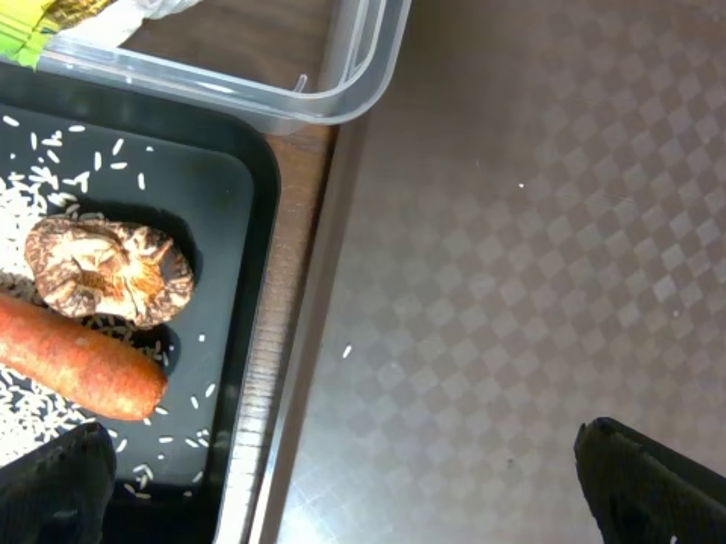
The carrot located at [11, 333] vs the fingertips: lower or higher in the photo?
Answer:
Higher
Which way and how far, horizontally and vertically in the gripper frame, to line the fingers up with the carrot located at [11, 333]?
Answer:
Left: 12.9 cm and down: 3.2 cm
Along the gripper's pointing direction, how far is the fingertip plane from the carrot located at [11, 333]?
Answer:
8.8 cm
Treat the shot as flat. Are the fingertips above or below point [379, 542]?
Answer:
Above
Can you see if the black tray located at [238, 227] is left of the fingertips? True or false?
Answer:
True
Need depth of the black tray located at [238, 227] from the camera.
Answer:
22.3 cm
